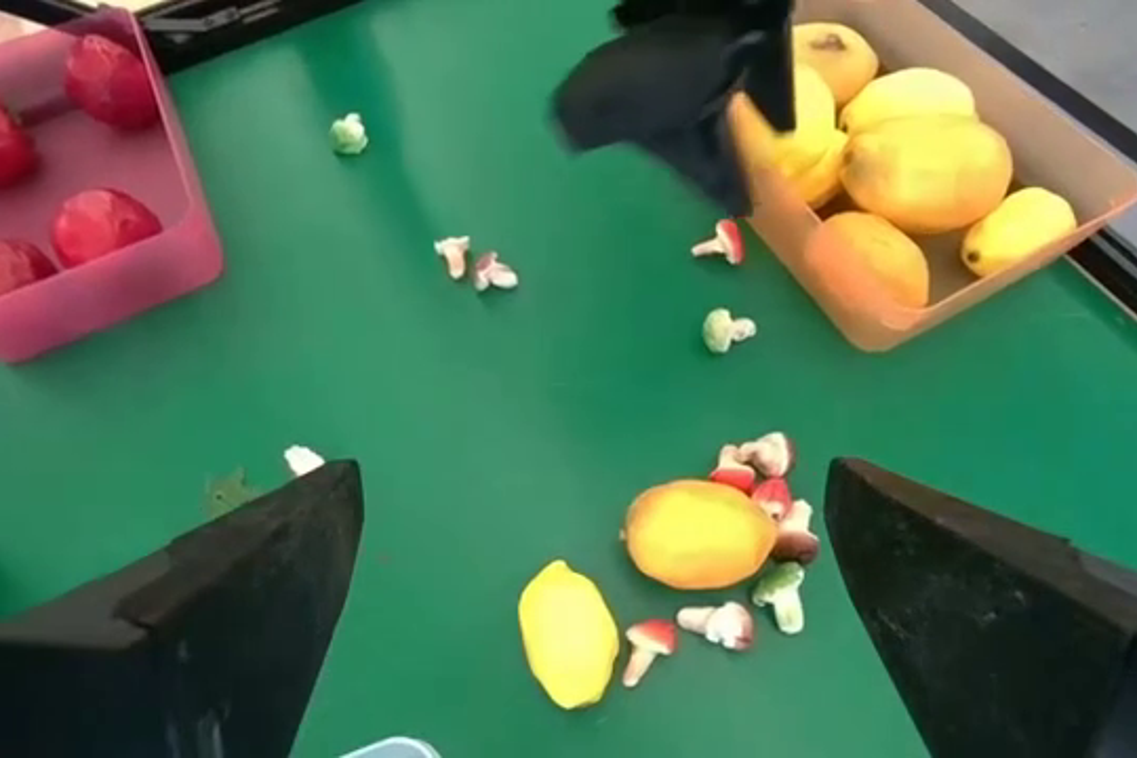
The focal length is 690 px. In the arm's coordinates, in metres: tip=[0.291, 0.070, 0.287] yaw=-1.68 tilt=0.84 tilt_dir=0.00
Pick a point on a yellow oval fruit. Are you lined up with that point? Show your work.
Yellow oval fruit: pixel (925, 175)
Spot straight below the gripper: (619, 655)
Error right in the image: about 0.202 m
Error up in the image: about 0.267 m
Image right, in the arm's axes = (cos(yaw), sin(yaw)) = (cos(-1.68), sin(-1.68)) = (-0.109, -0.994)
Image up, in the arm's axes = (-sin(yaw), cos(yaw)) = (0.994, -0.109)
Move = error right * image right + error up * image up = 0.202 * (-0.109, -0.994) + 0.267 * (0.994, -0.109) = (0.243, -0.230) m
Target = tip + move = (0.291, 0.070) + (0.243, -0.230) = (0.534, -0.160) m
Distance to move = sqrt(0.243^2 + (-0.230)^2) = 0.335 m
Lined up (within 0.02 m)? 0.335 >= 0.02, so no
